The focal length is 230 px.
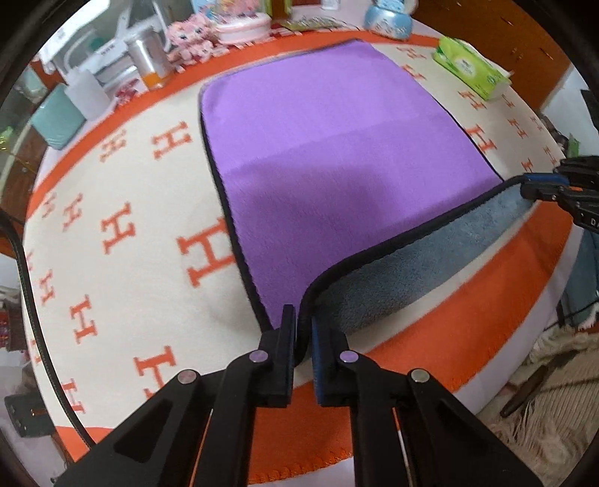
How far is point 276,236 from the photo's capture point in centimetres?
16.8

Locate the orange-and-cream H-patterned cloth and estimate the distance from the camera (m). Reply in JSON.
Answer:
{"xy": [124, 210], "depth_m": 0.184}

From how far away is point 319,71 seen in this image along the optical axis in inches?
8.80

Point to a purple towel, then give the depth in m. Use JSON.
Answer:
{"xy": [337, 157], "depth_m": 0.185}

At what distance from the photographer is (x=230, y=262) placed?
6.59 inches

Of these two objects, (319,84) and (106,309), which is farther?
(319,84)

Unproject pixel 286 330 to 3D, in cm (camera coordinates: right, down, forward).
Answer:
(-0.5, 3.2, 9.2)

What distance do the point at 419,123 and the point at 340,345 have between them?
243 millimetres

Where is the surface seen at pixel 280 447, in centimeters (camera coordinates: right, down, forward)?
(-1.3, 14.6, 12.8)

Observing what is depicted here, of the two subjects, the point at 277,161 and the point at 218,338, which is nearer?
the point at 218,338

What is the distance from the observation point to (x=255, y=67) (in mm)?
232

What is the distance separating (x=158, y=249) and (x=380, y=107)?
26.3 cm

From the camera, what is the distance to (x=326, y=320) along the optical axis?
10.4cm

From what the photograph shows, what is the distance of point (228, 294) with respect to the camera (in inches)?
6.34

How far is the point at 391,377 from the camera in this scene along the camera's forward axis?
0.067m

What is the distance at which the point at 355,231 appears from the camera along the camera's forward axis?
0.168 m

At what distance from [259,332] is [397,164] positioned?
182 mm

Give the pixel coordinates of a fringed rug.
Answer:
[543,405]

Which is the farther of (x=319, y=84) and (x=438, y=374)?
(x=319, y=84)

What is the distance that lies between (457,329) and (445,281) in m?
0.041
